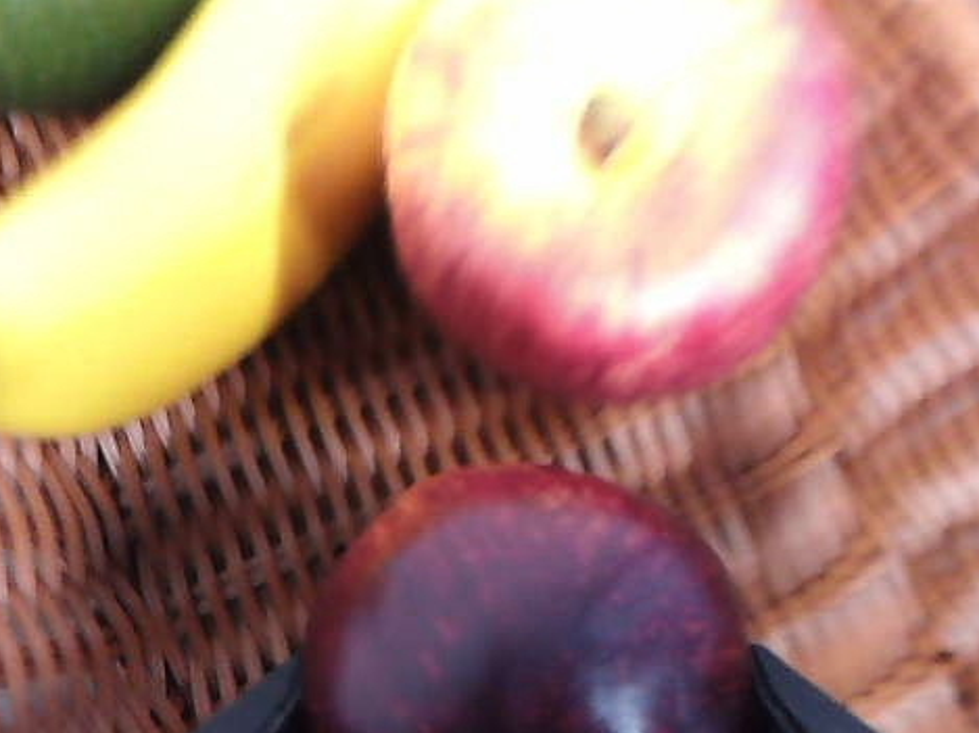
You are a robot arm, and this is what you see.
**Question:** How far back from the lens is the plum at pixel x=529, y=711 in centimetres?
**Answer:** 9.0 centimetres

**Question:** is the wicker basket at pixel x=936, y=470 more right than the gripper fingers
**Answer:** yes

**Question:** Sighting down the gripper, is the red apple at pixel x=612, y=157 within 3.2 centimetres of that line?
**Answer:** no

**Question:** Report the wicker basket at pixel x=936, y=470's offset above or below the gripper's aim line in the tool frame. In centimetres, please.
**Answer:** up: 1.0 centimetres

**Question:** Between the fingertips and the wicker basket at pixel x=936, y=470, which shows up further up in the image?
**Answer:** the wicker basket at pixel x=936, y=470

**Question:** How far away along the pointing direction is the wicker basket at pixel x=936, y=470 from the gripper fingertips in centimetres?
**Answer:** 4.7 centimetres

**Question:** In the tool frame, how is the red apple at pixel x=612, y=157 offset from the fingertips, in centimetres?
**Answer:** right: 1.0 centimetres, up: 6.3 centimetres, forward: 2.7 centimetres

